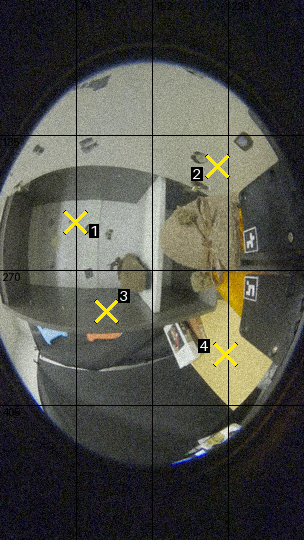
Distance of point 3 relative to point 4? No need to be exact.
55 centimetres
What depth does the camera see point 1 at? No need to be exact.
42 centimetres
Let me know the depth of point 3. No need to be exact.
32 centimetres
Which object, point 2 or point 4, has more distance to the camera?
point 4
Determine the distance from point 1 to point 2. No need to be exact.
55 centimetres
